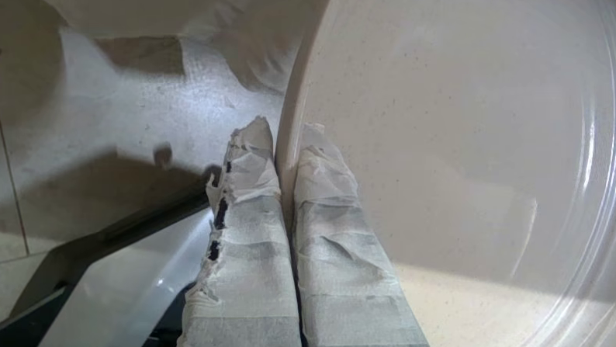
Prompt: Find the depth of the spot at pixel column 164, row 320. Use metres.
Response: About 0.465 m

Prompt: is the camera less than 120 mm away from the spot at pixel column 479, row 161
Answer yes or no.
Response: No

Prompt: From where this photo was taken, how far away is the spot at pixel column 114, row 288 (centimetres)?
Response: About 44.3 cm

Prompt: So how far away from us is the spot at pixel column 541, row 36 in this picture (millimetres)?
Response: About 193 mm

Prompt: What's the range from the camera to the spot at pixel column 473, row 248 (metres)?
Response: About 0.196 m

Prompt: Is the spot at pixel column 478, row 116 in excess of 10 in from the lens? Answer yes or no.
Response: No

